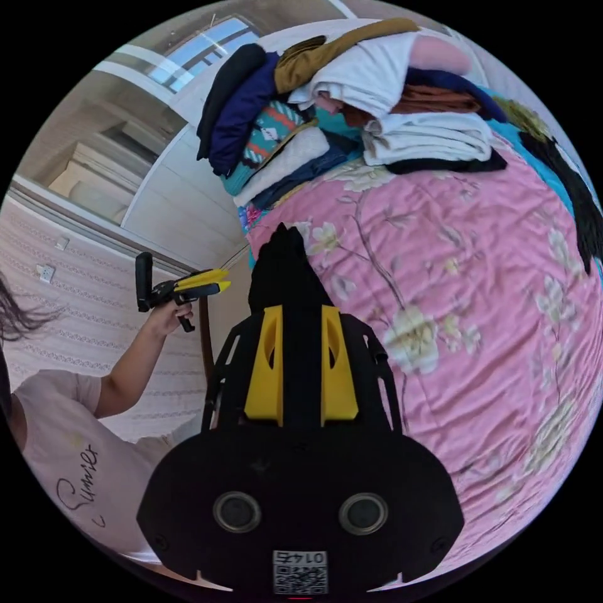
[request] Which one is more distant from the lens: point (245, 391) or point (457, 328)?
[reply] point (457, 328)
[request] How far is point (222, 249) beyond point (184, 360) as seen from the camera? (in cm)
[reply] 24.4
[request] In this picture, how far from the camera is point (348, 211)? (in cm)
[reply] 30.6
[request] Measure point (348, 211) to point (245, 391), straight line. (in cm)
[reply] 34.6
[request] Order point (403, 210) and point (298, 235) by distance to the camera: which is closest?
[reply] point (403, 210)
